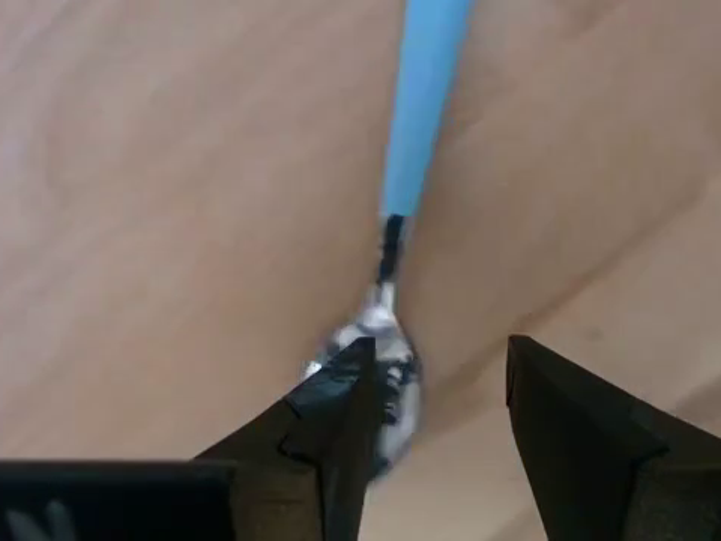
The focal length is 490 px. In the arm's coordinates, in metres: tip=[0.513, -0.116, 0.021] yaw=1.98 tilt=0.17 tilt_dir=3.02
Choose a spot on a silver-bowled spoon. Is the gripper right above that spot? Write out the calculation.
Silver-bowled spoon: at (395, 257)
Where the gripper would land: (426, 337)
Error right in the image: about -0.007 m
Error up in the image: about 0.021 m
Image right, in the arm's axes = (cos(yaw), sin(yaw)) = (cos(1.98), sin(1.98)) = (-0.398, 0.917)
Image up, in the arm's axes = (-sin(yaw), cos(yaw)) = (-0.917, -0.398)
Move = error right * image right + error up * image up = -0.007 * (-0.398, 0.917) + 0.021 * (-0.917, -0.398) = (-0.016, -0.015) m
Target = tip + move = (0.513, -0.116) + (-0.016, -0.015) = (0.497, -0.131) m
Length of the move = sqrt((-0.016)^2 + (-0.015)^2) = 0.022 m
Lined up (within 0.02 m)? 0.022 >= 0.02, so no
